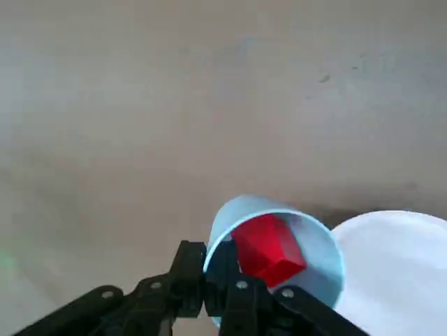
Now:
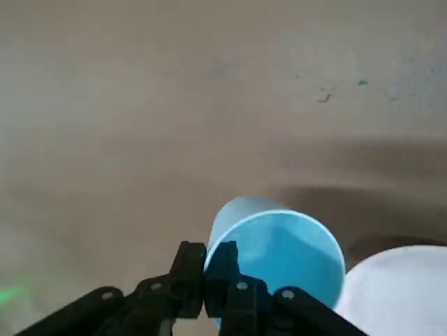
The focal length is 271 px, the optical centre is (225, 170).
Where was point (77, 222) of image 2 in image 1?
[76, 184]
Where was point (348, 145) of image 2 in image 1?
[341, 121]
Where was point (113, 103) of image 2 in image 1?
[132, 72]
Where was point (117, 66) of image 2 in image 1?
[142, 38]
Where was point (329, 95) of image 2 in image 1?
[329, 75]
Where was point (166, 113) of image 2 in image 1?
[181, 83]
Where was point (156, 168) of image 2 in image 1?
[162, 134]
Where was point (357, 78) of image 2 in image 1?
[355, 61]
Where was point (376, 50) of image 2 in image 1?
[373, 38]
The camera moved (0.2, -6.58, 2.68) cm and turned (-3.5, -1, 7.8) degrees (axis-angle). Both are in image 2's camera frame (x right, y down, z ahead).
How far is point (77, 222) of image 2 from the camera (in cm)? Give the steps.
Match in image 1: (76, 184)
Lens distortion: small
Corrected for the turn = (76, 184) rotated by (3.5, 1, -7.8) degrees = (85, 187)
Parallax in y = 187 - 222 = -35 px
Pixels from centre = 187 - 170 = 17 px
Depth = (focal length * move down - pixels from centre * move ahead) / parallax = (271 * (-6.58) - 17 * 2.68) / (-35) = (-1783.18 - 45.56) / (-35) = -1828.74 / (-35) = 52.2 cm
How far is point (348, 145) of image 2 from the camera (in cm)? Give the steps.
Match in image 1: (341, 121)
Lens distortion: small
Corrected for the turn = (341, 121) rotated by (3.5, 1, -7.8) degrees = (339, 87)
Parallax in y = 87 - 145 = -58 px
Pixels from centre = 87 - 170 = -83 px
Depth = (focal length * move down - pixels from centre * move ahead) / parallax = (271 * (-6.58) - (-83) * 2.68) / (-58) = (-1783.18 - (-222.44)) / (-58) = -1560.74 / (-58) = 26.9 cm
